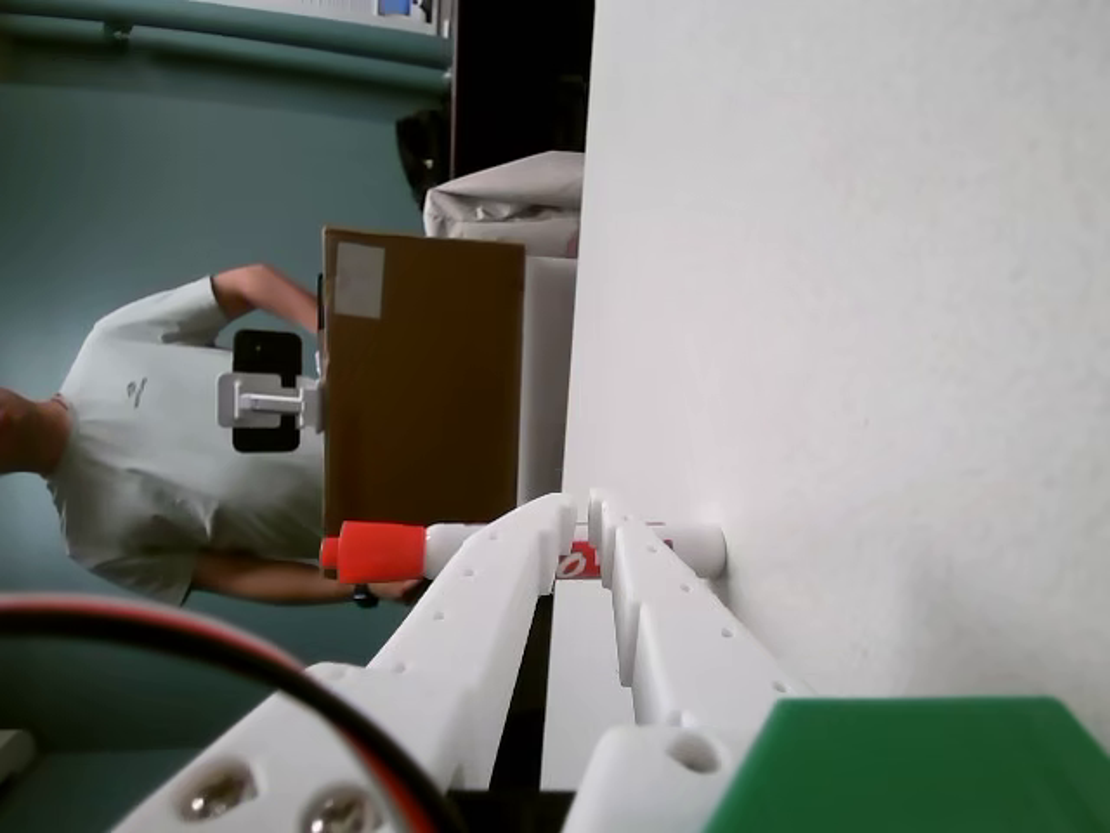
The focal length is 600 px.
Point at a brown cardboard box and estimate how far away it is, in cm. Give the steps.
Location: (425, 313)
Opposite edges: (326, 380), (519, 380)
Span in the image = 519 − 326 = 193 px
Physical span ≈ 21.5 cm
Distance = focal length × physical span ÷ span in the image = 600 × 21.5 ÷ 193 = 66.8 cm
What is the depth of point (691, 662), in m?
0.085
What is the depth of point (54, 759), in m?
2.239
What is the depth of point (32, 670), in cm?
222.9
